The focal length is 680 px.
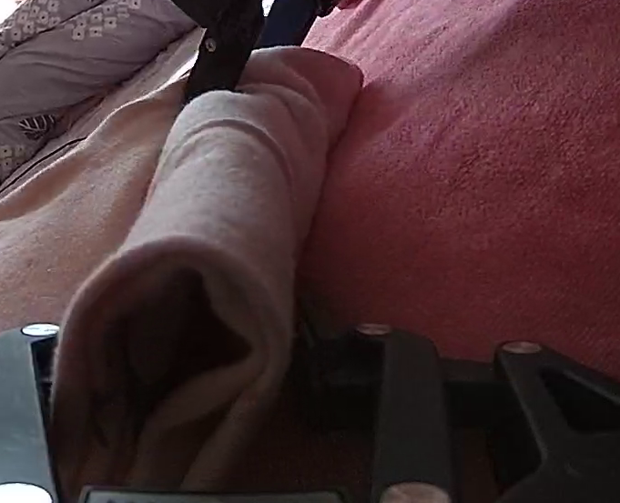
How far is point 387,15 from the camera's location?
1.128ft

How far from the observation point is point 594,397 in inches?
3.43

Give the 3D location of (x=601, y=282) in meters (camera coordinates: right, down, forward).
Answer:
(0.054, 0.007, 0.118)

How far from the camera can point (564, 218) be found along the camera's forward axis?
0.441ft

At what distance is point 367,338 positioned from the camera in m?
0.110

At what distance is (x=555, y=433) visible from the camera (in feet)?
0.256

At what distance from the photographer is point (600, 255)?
0.399 feet

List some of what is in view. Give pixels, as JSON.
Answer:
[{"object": "pale pink garment", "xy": [217, 207]}]

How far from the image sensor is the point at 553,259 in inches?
5.11

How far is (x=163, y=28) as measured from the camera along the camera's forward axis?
109.3cm
